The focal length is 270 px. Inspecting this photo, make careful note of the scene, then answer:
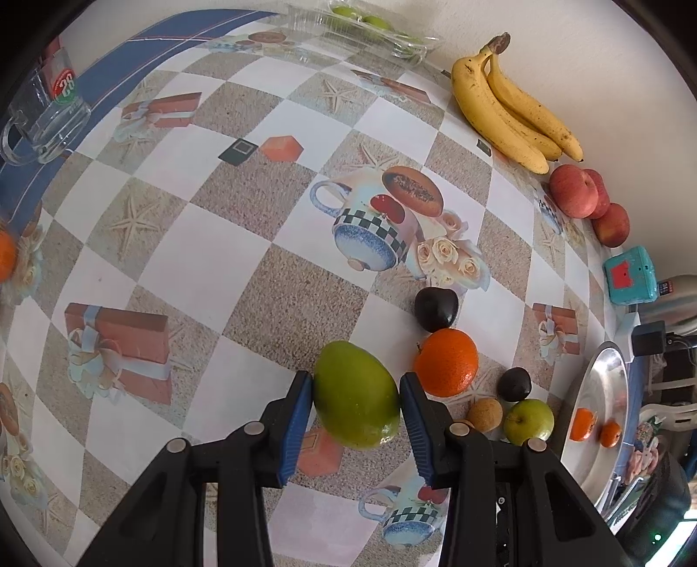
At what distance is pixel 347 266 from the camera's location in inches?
6.38

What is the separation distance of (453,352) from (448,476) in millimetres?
80

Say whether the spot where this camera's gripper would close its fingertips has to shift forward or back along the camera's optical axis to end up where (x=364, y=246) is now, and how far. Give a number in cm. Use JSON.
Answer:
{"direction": "forward", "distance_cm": 3.7}

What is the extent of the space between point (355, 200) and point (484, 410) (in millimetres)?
165

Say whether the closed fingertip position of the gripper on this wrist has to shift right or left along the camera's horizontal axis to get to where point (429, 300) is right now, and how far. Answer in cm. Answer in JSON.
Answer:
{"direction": "right", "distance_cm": 4.5}

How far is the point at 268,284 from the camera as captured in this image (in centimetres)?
14.7

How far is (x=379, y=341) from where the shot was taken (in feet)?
0.520

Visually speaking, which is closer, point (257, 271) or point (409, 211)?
point (257, 271)

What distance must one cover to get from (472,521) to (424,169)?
0.225 m

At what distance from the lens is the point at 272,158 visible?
161mm

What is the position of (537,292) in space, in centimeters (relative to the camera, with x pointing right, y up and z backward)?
(17.3, 1.4, -20.9)

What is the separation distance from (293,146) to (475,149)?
186 mm

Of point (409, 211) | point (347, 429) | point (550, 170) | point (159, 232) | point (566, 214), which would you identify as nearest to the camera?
point (347, 429)

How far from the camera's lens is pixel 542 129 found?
22.6 centimetres

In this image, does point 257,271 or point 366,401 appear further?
point 257,271

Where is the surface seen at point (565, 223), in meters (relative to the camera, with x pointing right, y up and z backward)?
(0.277, 0.110, -0.255)

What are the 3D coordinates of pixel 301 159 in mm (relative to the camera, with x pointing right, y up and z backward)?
(-37, 105, -167)

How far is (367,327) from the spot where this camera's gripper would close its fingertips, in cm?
3.7

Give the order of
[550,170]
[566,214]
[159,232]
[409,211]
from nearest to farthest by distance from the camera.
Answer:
[159,232], [409,211], [566,214], [550,170]

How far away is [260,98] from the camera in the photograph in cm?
16.6

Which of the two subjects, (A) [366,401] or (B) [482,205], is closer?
(A) [366,401]

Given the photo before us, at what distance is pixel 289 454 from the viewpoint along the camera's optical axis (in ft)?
0.235

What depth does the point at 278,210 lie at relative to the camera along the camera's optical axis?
0.156 m

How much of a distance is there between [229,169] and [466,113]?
10.03 inches

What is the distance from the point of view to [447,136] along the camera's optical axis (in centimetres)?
21.3

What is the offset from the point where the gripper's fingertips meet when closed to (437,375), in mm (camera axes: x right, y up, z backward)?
(45, -1, -2)

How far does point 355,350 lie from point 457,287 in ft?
0.337
